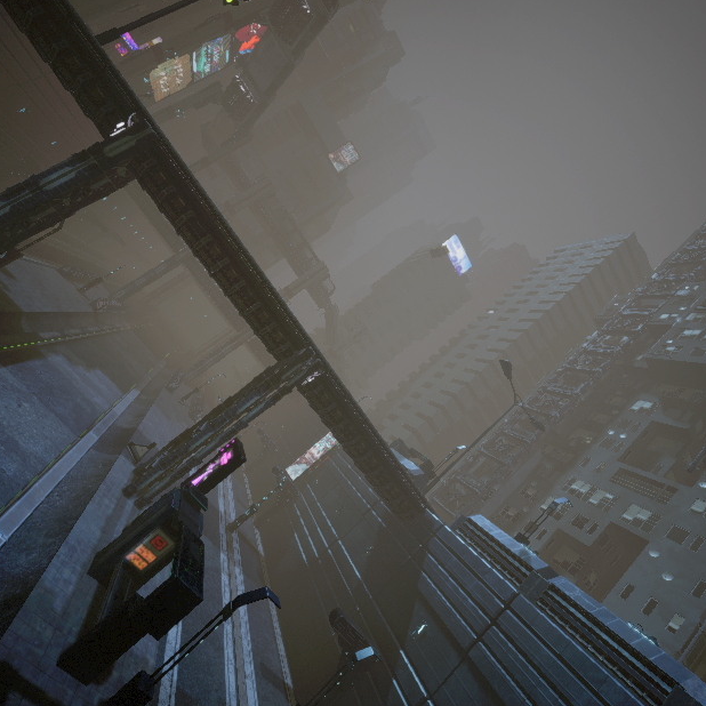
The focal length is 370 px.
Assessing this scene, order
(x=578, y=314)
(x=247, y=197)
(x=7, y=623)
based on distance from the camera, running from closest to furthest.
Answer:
(x=7, y=623) < (x=247, y=197) < (x=578, y=314)

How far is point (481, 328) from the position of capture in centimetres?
7497

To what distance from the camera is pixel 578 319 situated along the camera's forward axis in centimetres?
7060

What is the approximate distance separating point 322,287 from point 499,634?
197 ft

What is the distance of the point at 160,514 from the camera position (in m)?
13.6

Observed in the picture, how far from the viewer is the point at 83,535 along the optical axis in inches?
554

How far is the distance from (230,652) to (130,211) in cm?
6718

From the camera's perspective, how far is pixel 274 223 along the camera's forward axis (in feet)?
212

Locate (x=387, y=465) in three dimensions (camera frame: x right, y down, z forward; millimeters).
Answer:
(2190, 7088, 23030)

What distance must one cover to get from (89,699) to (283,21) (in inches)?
2208

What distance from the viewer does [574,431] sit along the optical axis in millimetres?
41047

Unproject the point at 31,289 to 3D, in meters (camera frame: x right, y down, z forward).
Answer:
(-23.33, -4.59, 26.57)

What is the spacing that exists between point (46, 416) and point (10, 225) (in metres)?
9.59

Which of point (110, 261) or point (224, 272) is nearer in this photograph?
point (224, 272)

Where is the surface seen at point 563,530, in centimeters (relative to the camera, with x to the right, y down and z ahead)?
(1891, 1595, 3280)

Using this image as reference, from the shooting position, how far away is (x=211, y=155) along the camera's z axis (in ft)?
177

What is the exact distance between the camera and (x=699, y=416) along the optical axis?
34452 millimetres

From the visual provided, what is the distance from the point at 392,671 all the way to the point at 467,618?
4476 millimetres

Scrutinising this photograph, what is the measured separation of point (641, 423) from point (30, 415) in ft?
162

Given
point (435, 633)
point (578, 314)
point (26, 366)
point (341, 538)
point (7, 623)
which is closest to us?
point (7, 623)

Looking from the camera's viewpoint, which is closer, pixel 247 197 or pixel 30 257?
pixel 30 257

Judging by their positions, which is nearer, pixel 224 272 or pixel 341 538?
pixel 224 272

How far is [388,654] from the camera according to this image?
18243 millimetres
